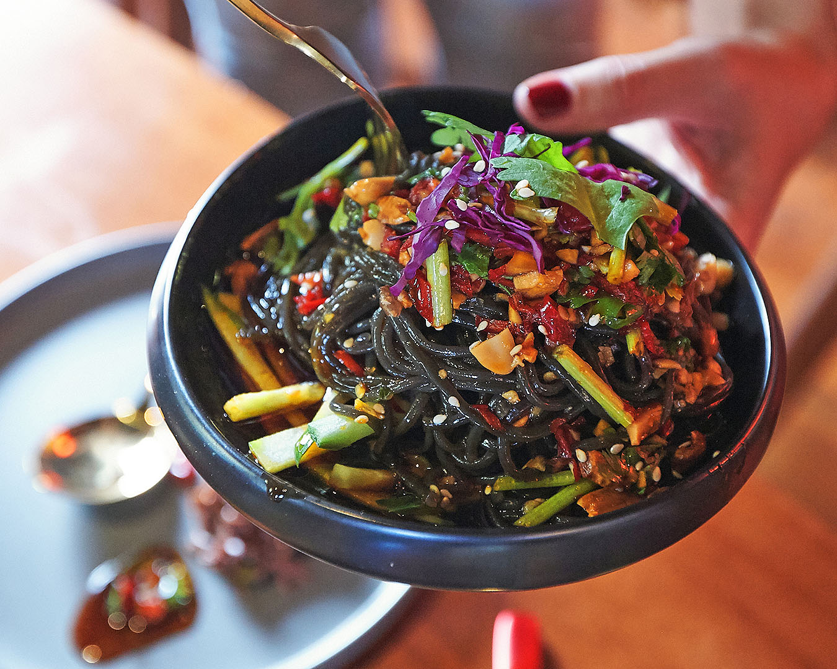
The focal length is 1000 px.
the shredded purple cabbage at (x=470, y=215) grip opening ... 38 mm.
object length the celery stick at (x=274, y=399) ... 31 mm.
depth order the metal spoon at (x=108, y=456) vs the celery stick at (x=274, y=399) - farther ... The metal spoon.
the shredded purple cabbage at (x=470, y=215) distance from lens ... 277 mm.
